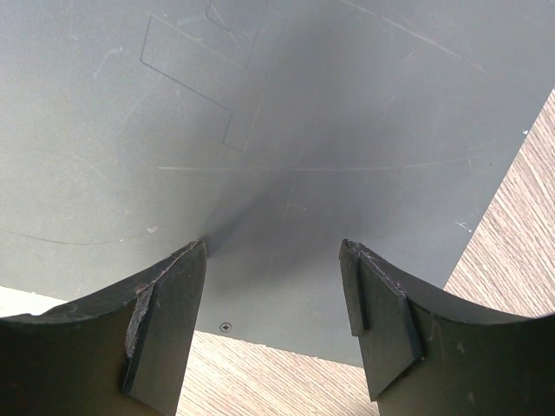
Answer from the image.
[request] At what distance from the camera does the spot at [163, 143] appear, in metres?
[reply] Somewhere near 0.137 metres.
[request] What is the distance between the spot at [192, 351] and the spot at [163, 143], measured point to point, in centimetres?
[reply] Around 14.7 centimetres, point to point.
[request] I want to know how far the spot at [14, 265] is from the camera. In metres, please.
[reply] About 0.147 metres from the camera.
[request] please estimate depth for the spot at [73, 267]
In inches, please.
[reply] 5.9 inches or so.
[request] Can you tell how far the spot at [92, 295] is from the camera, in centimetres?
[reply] Its depth is about 8.6 centimetres.
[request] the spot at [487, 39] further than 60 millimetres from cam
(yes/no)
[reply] Yes.
